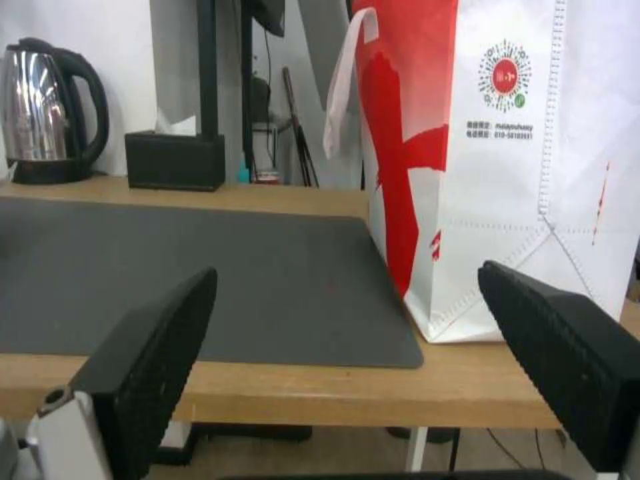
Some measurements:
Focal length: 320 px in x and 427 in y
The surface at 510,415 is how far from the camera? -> 264 mm
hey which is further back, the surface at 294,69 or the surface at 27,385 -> the surface at 294,69
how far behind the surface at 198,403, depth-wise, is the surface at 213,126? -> 716 mm
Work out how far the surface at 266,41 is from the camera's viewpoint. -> 2567 mm
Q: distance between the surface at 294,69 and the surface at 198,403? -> 2802 mm
